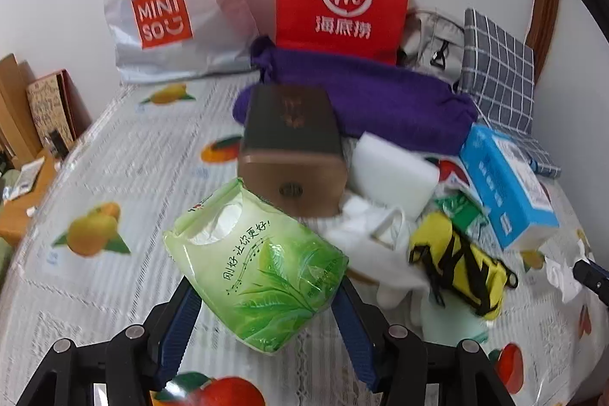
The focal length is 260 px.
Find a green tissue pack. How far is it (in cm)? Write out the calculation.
Position in the image: (259, 268)
Edge pixels: (209, 306), (295, 220)
Apparent size = sqrt((295 - 209)^2 + (306 - 220)^2) = 122 px
Real size ≈ 4.7 cm
Distance = focal length * real size / apparent size = 260 * 4.7 / 122 = 10.0 cm
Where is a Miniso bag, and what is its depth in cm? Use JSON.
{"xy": [178, 18], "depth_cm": 27.7}
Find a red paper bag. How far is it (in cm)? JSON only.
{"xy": [359, 18], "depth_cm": 33.3}
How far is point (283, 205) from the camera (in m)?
0.213
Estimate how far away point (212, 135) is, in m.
0.292
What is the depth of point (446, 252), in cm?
15.9
